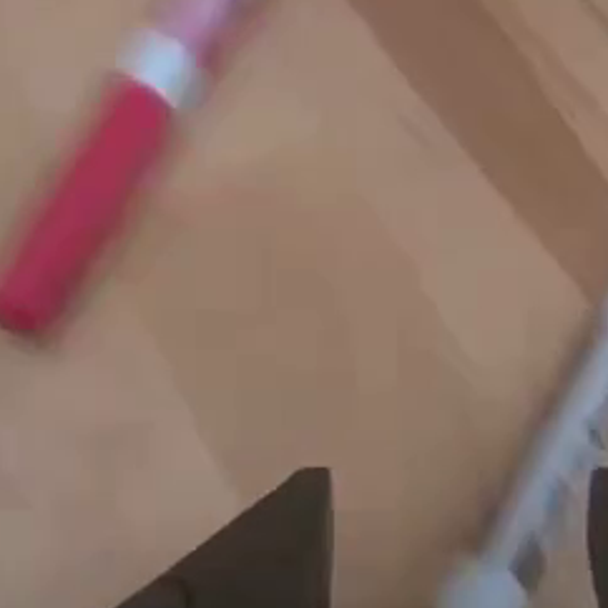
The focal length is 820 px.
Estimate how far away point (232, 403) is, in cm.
13.7
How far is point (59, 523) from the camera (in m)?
0.126
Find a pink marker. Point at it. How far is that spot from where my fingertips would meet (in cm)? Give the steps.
Where the fingertips would meet: at (469, 503), depth ≈ 10.9 cm
Pink marker: at (172, 56), depth ≈ 14.5 cm
Ahead = object depth - fingertip depth = 14.5 - 10.9 = 3.6 cm
Right of the fingertips ≈ -5.0 cm
Down from the fingertips ≈ -7.3 cm
Total distance = sqrt(ahead^2 + right^2 + down^2) = sqrt(3.6^2 + (-5.0)^2 + (-7.3)^2) = 9.6 cm
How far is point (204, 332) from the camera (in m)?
0.140
